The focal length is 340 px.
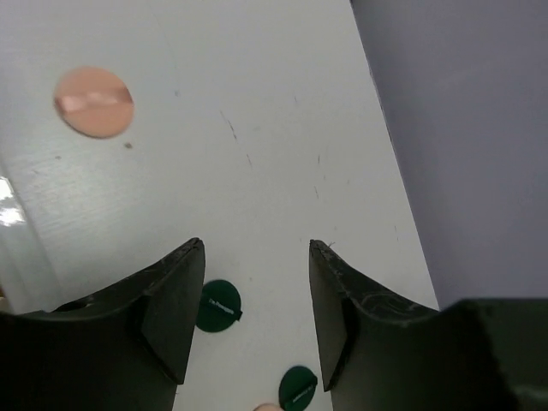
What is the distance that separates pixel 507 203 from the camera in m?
0.492

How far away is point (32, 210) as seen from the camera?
254mm

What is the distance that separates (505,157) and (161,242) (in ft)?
1.572

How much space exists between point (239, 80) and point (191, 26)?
7.2cm

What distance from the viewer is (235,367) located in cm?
34.2

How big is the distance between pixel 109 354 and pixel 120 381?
0.011 m

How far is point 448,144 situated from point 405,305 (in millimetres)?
529

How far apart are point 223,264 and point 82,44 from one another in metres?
0.234

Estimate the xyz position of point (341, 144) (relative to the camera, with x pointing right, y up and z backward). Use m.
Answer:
(0.102, 0.089, -0.464)

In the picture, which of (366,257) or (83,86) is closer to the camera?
(83,86)

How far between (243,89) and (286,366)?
0.317m

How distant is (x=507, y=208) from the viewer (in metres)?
0.495

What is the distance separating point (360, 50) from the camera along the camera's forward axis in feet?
1.668

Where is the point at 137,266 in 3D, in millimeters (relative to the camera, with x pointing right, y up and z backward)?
(-115, -51, -295)

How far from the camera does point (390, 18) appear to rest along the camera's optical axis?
52.4 cm

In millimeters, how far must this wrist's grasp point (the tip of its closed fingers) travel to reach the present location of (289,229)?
251

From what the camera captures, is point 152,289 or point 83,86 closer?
point 152,289

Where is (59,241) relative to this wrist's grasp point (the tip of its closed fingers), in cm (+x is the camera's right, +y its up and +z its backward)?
(-15.9, -0.9, -11.3)

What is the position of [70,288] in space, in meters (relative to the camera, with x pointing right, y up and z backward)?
(-0.156, -0.064, -0.264)

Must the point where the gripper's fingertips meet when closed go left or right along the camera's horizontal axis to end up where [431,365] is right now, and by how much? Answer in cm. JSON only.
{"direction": "right", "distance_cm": 2.6}

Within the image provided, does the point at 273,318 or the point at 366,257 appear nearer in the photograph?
the point at 273,318

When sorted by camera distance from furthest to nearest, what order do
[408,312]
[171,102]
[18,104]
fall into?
[171,102] > [18,104] > [408,312]

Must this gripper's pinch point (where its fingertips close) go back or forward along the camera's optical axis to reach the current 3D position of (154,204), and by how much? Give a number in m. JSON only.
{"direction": "forward", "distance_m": 0.160}

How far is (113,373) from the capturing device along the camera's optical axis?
65mm

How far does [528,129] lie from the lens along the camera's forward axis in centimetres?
44.3

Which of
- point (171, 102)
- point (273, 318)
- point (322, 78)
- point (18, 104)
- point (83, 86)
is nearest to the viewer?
point (18, 104)

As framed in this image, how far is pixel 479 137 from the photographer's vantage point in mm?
488
